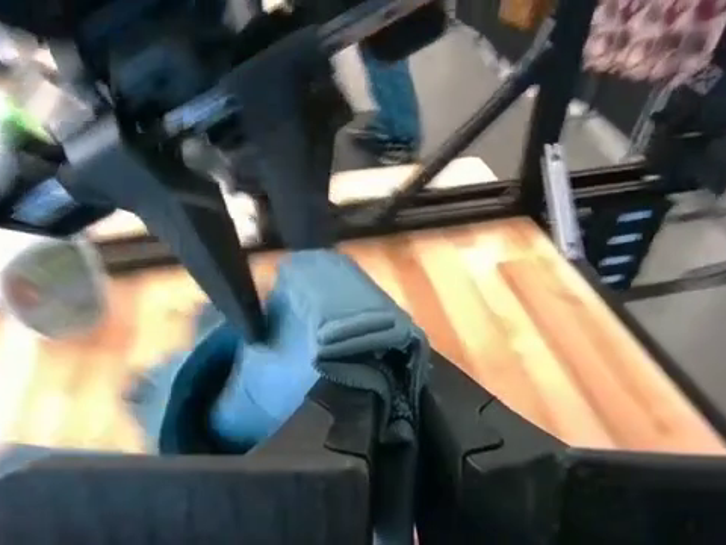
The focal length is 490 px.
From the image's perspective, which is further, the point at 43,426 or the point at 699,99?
the point at 699,99

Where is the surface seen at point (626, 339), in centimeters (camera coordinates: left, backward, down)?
(-28.8, -54.2, 7.4)

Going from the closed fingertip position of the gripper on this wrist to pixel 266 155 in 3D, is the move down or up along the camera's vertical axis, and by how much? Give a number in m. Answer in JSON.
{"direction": "up", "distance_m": 0.059}

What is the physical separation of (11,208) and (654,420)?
1.720 ft

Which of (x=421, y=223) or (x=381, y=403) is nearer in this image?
(x=381, y=403)

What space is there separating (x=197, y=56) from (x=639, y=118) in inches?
113.47

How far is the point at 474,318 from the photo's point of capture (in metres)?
0.573

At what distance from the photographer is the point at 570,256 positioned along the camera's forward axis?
650mm

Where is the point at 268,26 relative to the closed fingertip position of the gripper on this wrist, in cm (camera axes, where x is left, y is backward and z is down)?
(3.6, -4.6, -9.9)

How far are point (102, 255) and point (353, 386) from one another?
0.675 m

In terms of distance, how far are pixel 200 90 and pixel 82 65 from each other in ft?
0.125

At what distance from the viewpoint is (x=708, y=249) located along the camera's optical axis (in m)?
1.957

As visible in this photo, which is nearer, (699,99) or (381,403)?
(381,403)

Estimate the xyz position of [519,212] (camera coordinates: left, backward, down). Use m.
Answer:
(-0.226, -0.719, -0.086)

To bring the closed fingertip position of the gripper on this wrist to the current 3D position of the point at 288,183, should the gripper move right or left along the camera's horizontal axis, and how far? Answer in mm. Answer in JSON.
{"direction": "left", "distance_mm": 31}

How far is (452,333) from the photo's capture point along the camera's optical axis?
0.555 metres

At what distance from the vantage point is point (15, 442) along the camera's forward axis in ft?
1.495

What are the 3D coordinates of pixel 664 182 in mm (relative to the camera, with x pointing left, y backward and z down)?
(-455, -752, -136)

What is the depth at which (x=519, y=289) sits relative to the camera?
60.8 centimetres

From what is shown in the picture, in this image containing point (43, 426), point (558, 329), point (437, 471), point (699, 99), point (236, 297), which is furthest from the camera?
point (699, 99)

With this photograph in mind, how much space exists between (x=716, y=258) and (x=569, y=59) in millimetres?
1746

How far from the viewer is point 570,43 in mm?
572

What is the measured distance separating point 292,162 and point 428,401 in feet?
0.366

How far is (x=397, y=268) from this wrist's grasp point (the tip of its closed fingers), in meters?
0.536

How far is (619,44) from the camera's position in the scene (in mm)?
2536

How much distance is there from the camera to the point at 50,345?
0.553m

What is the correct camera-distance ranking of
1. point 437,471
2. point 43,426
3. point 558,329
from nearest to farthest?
1. point 437,471
2. point 43,426
3. point 558,329
